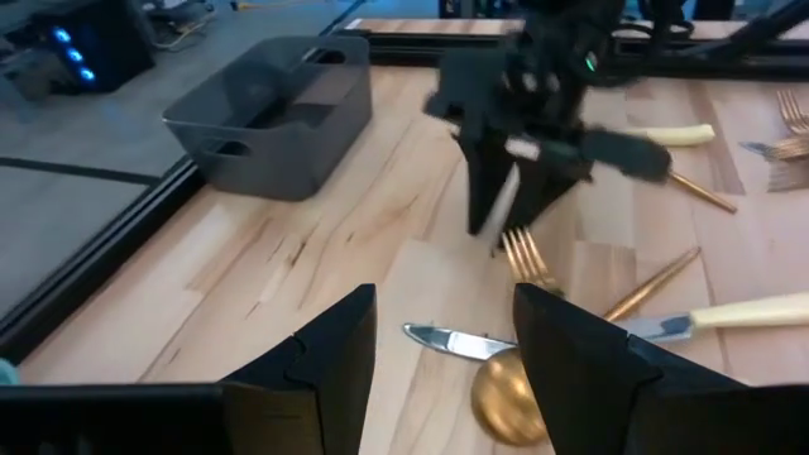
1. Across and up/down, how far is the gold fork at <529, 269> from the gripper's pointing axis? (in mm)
Right 77 millimetres / down 72 millimetres.
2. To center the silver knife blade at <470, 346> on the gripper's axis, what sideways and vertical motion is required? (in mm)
Right 29 millimetres / down 103 millimetres.
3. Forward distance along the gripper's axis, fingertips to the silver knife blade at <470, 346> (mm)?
124 millimetres.
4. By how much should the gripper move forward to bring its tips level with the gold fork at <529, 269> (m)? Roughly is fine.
0.17 metres.
